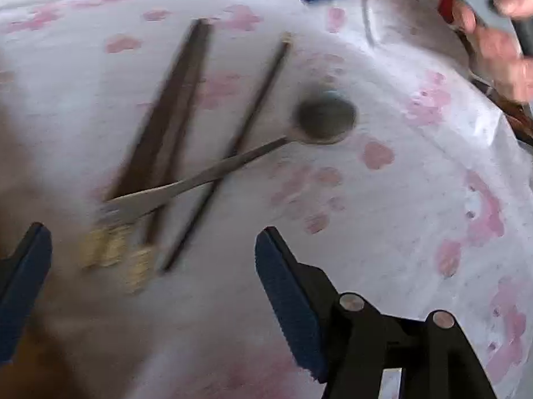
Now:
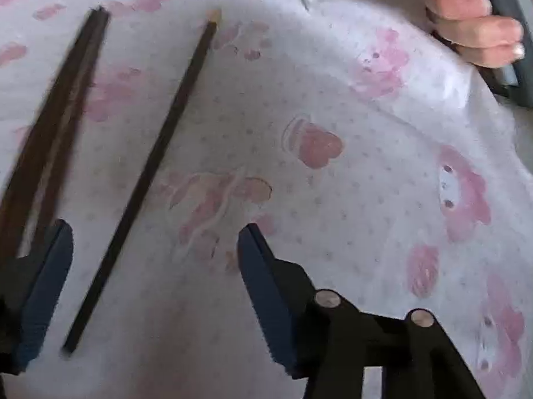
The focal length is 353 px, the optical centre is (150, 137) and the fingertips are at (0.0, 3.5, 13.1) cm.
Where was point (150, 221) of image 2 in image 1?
[249, 186]
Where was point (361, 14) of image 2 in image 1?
[415, 58]
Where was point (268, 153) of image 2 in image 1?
[339, 153]
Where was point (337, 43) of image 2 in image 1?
[395, 80]
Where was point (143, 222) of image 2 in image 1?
[241, 187]
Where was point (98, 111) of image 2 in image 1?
[208, 101]
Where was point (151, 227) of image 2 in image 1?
[249, 191]
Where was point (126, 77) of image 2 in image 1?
[230, 79]
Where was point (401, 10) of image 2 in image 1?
[448, 58]
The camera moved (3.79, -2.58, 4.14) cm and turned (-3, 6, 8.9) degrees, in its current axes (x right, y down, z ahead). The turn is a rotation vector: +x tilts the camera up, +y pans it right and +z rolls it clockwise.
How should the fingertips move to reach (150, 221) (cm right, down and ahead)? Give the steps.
Match in image 1: (249, 186)
Lens distortion: small
With the camera's turn undone = (249, 186) rotated by (3, -6, -8.9) degrees = (215, 154)
Shift in y = 154 - 221 = -67 px
Pixels from centre = 154 - 137 = 17 px
Depth = (focal length · move down - pixels from centre · move ahead) / shift = (353 · (-2.58) - 17 · 4.14) / (-67) = (-910.74 - 70.38) / (-67) = -981.12 / (-67) = 14.6 cm
Right of the camera = (x - centre x) · depth / focal length = (150 - 150) · 14.6 / 353 = 0.0 cm
Down from the camera = (y - centre y) · depth / focal length = (221 - 137) · 14.6 / 353 = 3.5 cm
From the fingertips = (right, down, depth) - fingertips = (0.0, 3.5, 14.6) - (0.0, 3.5, 13.1) = (0.0, 0.0, 1.5) cm
Between the fingers? maybe
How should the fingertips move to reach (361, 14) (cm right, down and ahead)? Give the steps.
Match in image 1: (415, 58)
Lens distortion: too large to triangulate
Depth ≈ 22.0 cm
Right of the camera ≈ 15.9 cm
Down from the camera ≈ -9.4 cm
From the fingertips = (right, down, depth) - fingertips = (15.9, -9.4, 22.0) - (0.0, 3.5, 13.1) = (15.9, -12.9, 8.9) cm
Between the fingers? no
